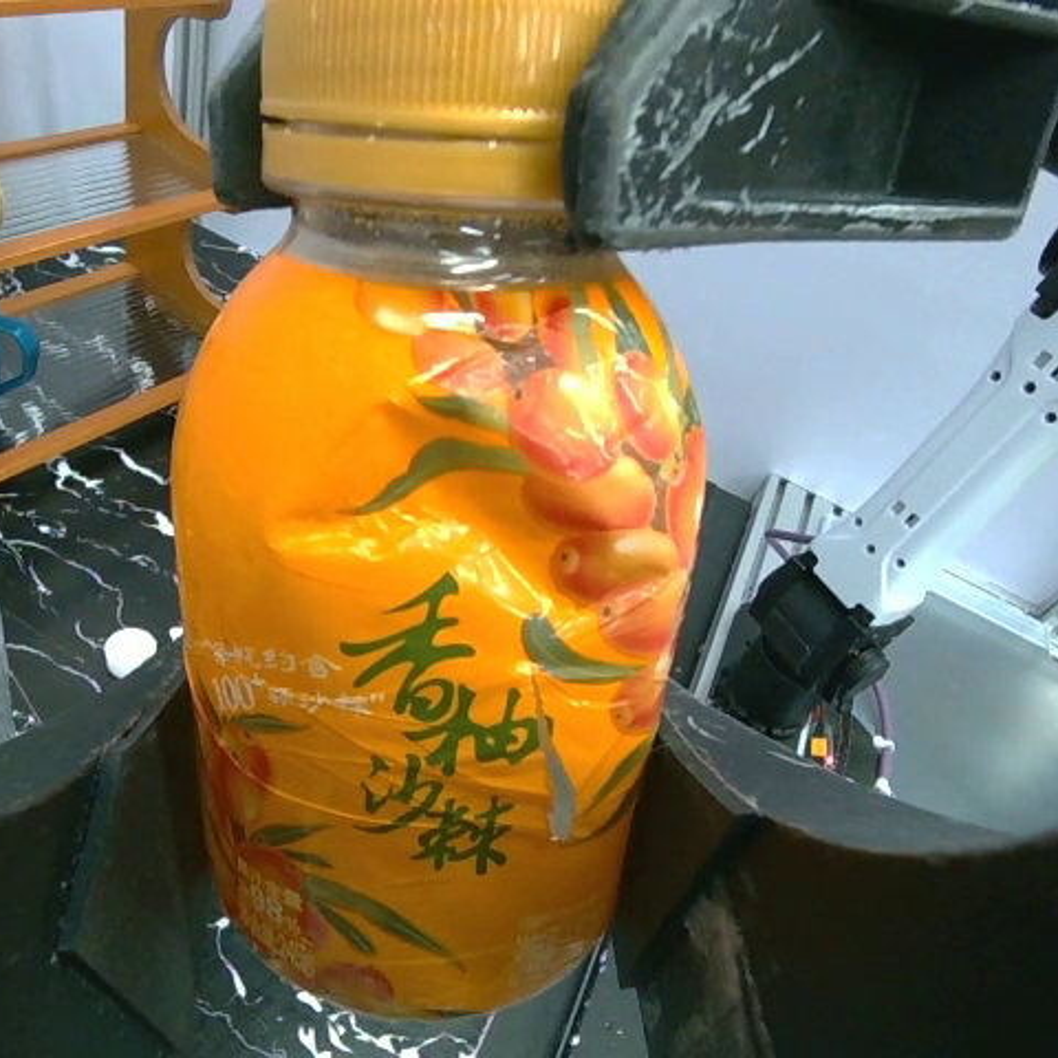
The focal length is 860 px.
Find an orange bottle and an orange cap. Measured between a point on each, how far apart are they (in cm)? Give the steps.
Orange bottle: pixel (439, 472), depth ≈ 7.9 cm
Orange cap: pixel (395, 100), depth ≈ 7.3 cm
Offset across the image ≈ 3.2 cm
Depth offset = 7.9 - 7.3 = 0.6 cm
Straight-line distance = √(offset across the image² + depth offset²) = √(3.2² + 0.6²) = 3.3 cm
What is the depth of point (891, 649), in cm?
73.8
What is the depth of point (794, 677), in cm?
58.6
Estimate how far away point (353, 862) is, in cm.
9.7
